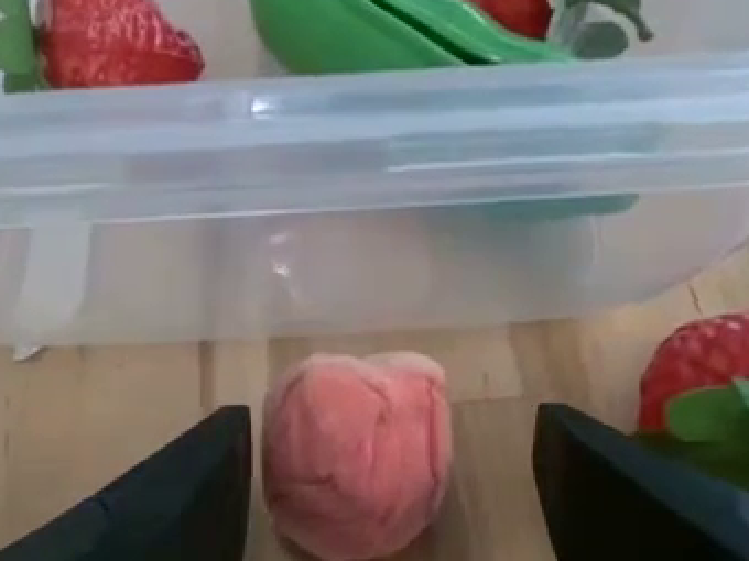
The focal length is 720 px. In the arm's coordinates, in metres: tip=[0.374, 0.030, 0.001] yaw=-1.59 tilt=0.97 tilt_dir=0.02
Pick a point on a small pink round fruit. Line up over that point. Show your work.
Small pink round fruit: pixel (355, 456)
Where the gripper would land: (402, 432)
Offset right in the picture ≈ -0.007 m
Offset up in the picture ≈ -0.009 m
Picture right, in the arm's axes = (cos(yaw), sin(yaw)) = (cos(-1.59), sin(-1.59)) = (-0.019, -1.000)
Picture up, in the arm's axes = (-sin(yaw), cos(yaw)) = (1.000, -0.019)
Move = offset right × picture right + offset up × picture up = -0.007 × (-0.019, -1.000) + (-0.009) × (1.000, -0.019) = (-0.009, 0.007) m
New position = tip + move = (0.374, 0.030) + (-0.009, 0.007) = (0.365, 0.037) m
Length of the move = √((-0.009)² + 0.007²) = 0.011 m
Lined up before the move (within 0.02 m)? 0.011 < 0.02, so yes
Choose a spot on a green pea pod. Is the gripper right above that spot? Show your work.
Green pea pod: pixel (377, 9)
Where the gripper would land: (402, 432)
Offset right in the picture ≈ -0.001 m
Offset up in the picture ≈ 0.071 m
Picture right, in the arm's axes = (cos(yaw), sin(yaw)) = (cos(-1.59), sin(-1.59)) = (-0.019, -1.000)
Picture up, in the arm's axes = (-sin(yaw), cos(yaw)) = (1.000, -0.019)
Move = offset right × picture right + offset up × picture up = -0.001 × (-0.019, -1.000) + 0.071 × (1.000, -0.019) = (0.071, 0.000) m
New position = tip + move = (0.374, 0.030) + (0.071, 0.000) = (0.445, 0.030) m
Length of the move = √(0.071² + 0.000²) = 0.071 m
Lined up (within 0.02 m)? 0.071 ≥ 0.02, so no
